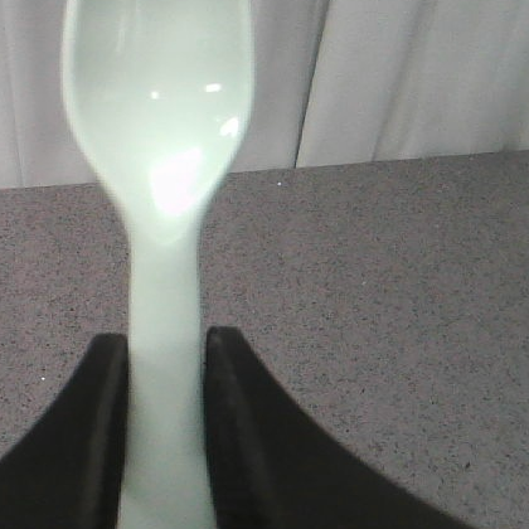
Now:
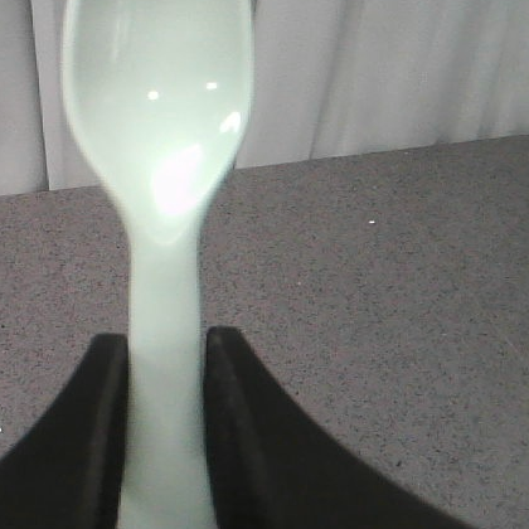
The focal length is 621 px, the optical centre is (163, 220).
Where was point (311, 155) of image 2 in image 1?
[374, 157]
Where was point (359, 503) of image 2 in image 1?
on the gripper
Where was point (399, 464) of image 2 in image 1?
[468, 466]
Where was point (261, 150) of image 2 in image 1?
[323, 150]
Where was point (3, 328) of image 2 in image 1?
[71, 311]
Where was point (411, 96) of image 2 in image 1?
[480, 101]
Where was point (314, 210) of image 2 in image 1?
[378, 212]
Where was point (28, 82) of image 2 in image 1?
hidden
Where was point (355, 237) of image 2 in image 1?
[421, 240]
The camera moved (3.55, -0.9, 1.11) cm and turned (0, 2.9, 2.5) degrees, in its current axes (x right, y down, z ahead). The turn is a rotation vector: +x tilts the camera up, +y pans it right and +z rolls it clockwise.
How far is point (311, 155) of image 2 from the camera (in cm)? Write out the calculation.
In image 1: (374, 157)
Lens distortion: small
Corrected for the turn = (374, 157) rotated by (0, -2.9, -2.5) degrees = (337, 150)
Parallax in x = 337 - 311 = 26 px
Pixels from centre = 337 - 163 = 174 px
Depth = (focal length * move right - pixels from centre * move ahead) / parallax = (621 * 3.55 - 174 * 1.11) / 26 = (2204.55 - 193.14) / 26 = 2011.41 / 26 = 77.4 cm
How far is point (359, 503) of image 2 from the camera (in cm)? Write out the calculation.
In image 1: it moves with the camera, so can't triangulate
Depth by eye ~ 6.6 cm
